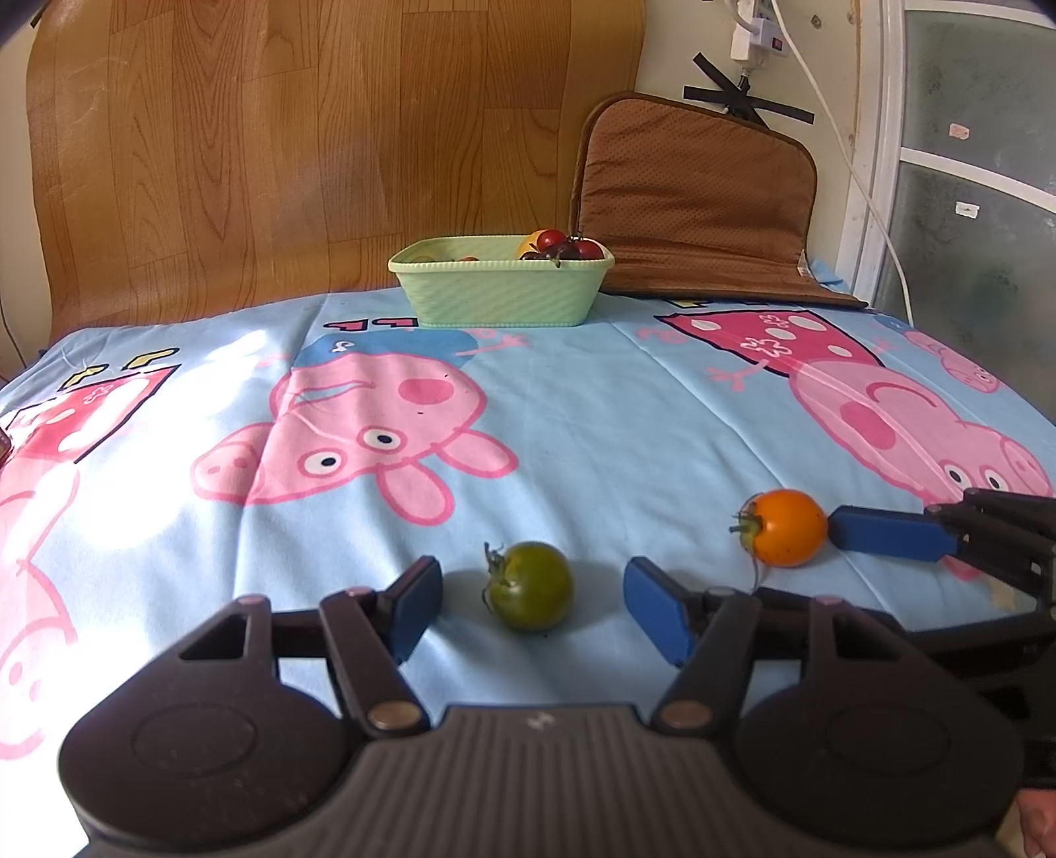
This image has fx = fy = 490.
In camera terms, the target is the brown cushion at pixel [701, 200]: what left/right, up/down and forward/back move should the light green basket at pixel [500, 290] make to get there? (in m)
0.234 metres right, then 0.205 metres up, then 0.203 metres forward
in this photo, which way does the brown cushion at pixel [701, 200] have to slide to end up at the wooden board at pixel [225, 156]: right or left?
Left
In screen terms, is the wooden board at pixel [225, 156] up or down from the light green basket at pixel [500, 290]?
Up
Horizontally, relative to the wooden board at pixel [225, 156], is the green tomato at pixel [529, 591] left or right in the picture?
Right
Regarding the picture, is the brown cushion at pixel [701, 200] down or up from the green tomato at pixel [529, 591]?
Up
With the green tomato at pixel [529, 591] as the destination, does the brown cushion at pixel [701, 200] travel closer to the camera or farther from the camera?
Closer
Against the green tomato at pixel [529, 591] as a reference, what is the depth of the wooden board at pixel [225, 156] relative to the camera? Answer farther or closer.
Farther
